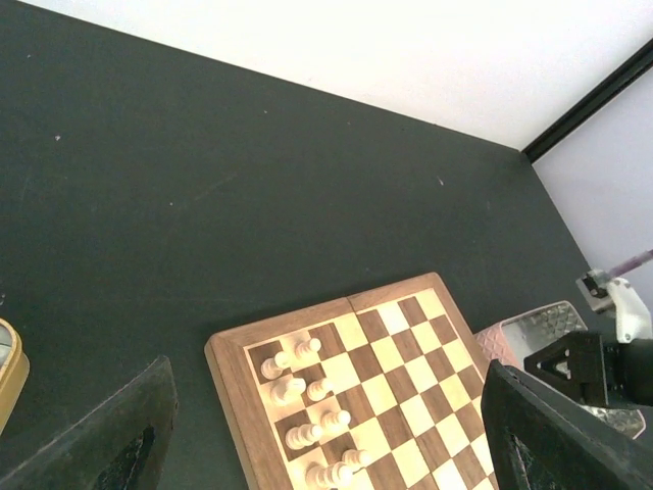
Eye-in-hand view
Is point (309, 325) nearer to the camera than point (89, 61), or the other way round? point (309, 325)
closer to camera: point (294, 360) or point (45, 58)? point (294, 360)
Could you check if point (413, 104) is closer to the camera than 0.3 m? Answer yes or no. No
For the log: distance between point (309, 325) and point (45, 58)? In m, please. 0.402
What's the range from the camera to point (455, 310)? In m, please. 0.468
